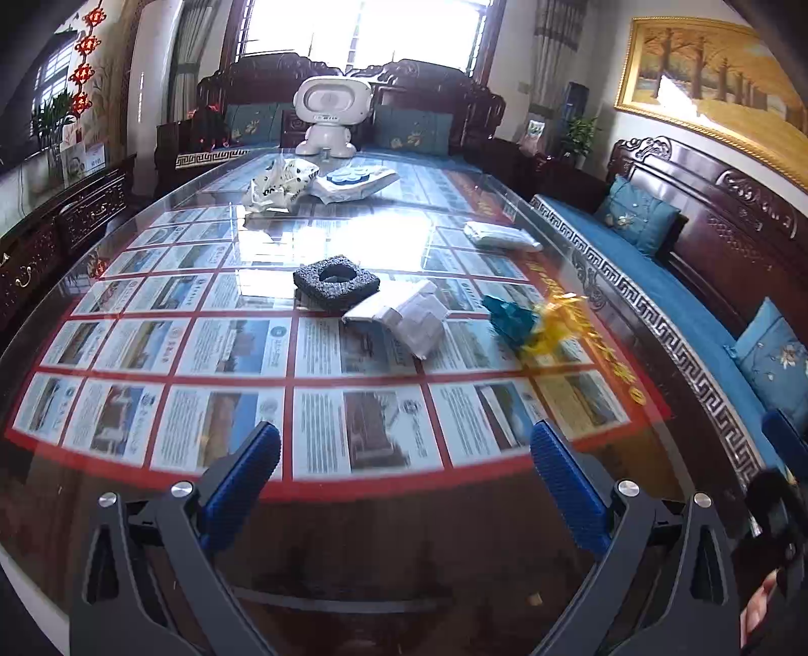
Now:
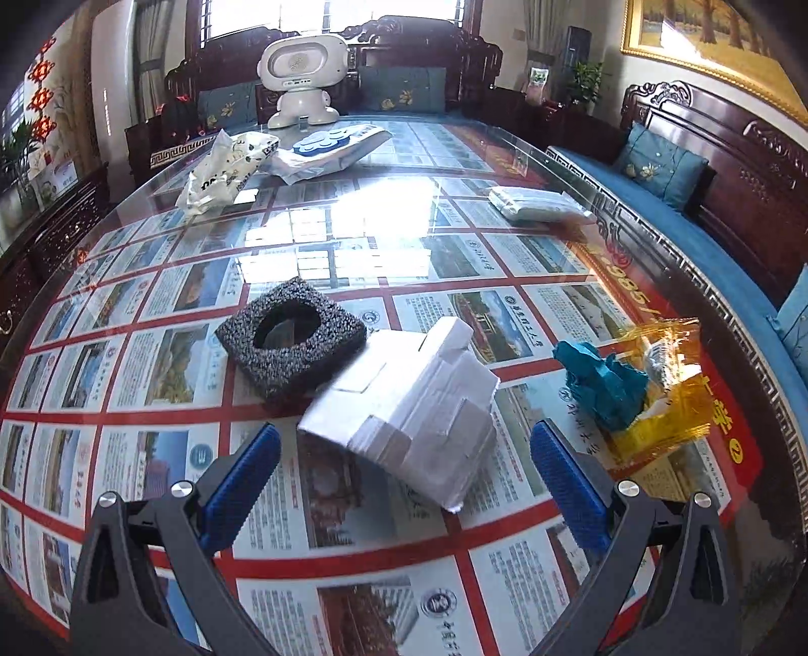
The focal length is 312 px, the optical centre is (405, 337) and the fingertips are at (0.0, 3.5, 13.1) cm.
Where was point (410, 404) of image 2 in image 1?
[403, 305]
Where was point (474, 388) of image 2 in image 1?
[435, 309]
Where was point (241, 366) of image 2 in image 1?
[309, 290]
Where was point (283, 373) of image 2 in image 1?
[338, 291]
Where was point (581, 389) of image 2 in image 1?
[497, 321]
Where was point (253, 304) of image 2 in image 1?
[317, 263]
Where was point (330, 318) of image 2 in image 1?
[362, 274]
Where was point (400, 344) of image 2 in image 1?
[398, 288]
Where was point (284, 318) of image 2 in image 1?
[332, 275]
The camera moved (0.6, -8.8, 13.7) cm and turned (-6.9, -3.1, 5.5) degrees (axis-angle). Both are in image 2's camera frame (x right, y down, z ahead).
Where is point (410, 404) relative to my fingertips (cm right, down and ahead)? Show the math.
Same point in image 1: (403, 305)
Lens distortion: small
Without the rotation = (403, 305) rotated by (6.9, 3.1, -5.5) degrees = (415, 266)
Disparity in y = 266 - 404 = -138 px
Pixels from centre = 266 - 337 = -71 px
Depth = (focal length · move down - pixels from centre · move ahead) / disparity = (312 · (-8.8) - (-71) · 13.7) / (-138) = (-2745.6 - (-972.7)) / (-138) = -1772.9 / (-138) = 12.8 cm
Right of the camera = (x - centre x) · depth / focal length = (410 - 405) · 12.8 / 312 = 0.2 cm
Down from the camera = (y - centre y) · depth / focal length = (404 - 337) · 12.8 / 312 = 2.7 cm
Offset = (right, down, depth) - fingertips = (0.2, 2.7, 12.8) - (0.0, 3.5, 13.1) = (0.2, -0.8, -0.3) cm
If I closed now, would that point be between the fingertips? yes
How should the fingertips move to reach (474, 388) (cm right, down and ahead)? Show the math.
Same point in image 1: (435, 309)
Lens distortion: small
Without the rotation = (435, 309) rotated by (6.9, 3.1, -5.5) degrees = (448, 267)
Disparity in y = 267 - 388 = -121 px
Pixels from centre = 267 - 337 = -70 px
Depth = (focal length · move down - pixels from centre · move ahead) / disparity = (312 · (-8.8) - (-70) · 13.7) / (-121) = (-2745.6 - (-959)) / (-121) = -1786.6 / (-121) = 14.8 cm
Right of the camera ≈ 3.4 cm
Down from the camera ≈ 2.5 cm
Offset = (right, down, depth) - fingertips = (3.4, 2.5, 14.8) - (0.0, 3.5, 13.1) = (3.4, -1.0, 1.7) cm
If I closed now, would that point be between the fingertips? no
